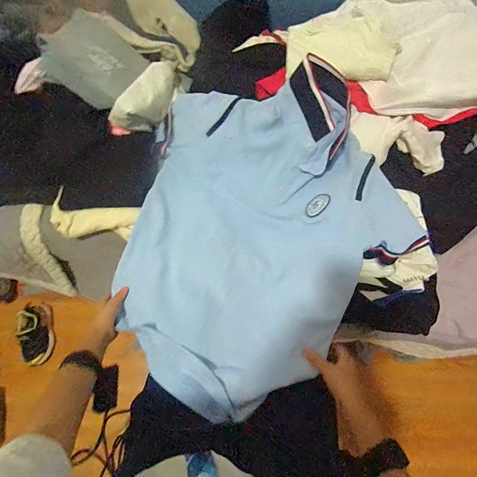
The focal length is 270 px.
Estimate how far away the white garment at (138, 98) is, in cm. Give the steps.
Opposite edges: (175, 67), (113, 133)
Real size ≈ 20.9 cm
Apparent size = √((175 − 113)² + (133 − 67)²) = 91 px
Distance from the camera = focal length × real size / apparent size = 270 × 20.9 / 91 = 62.0 cm
